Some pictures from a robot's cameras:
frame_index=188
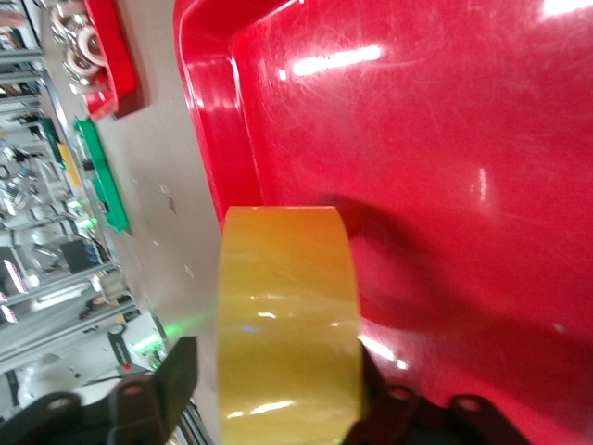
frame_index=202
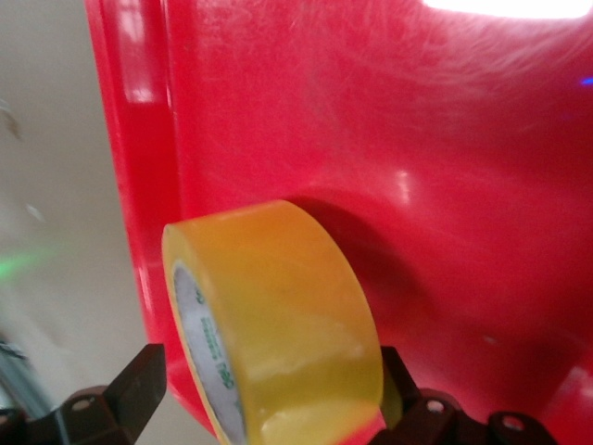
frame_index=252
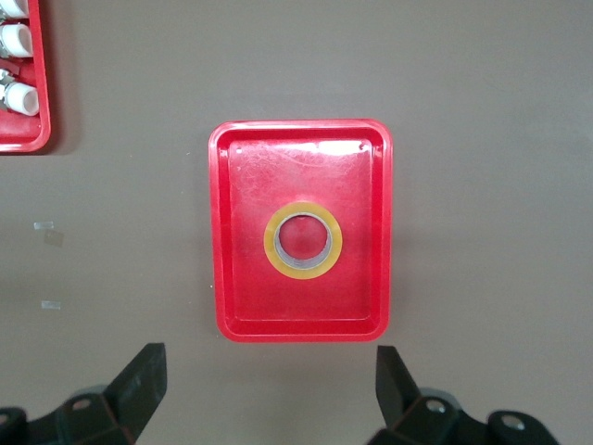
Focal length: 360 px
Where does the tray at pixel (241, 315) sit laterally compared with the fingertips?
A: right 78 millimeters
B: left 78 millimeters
B
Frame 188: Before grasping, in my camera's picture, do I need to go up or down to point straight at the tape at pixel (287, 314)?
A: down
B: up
B
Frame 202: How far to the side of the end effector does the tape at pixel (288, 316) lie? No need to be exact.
Right 7 millimeters
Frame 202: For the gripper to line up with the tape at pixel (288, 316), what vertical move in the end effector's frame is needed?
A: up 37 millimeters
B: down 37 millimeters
A
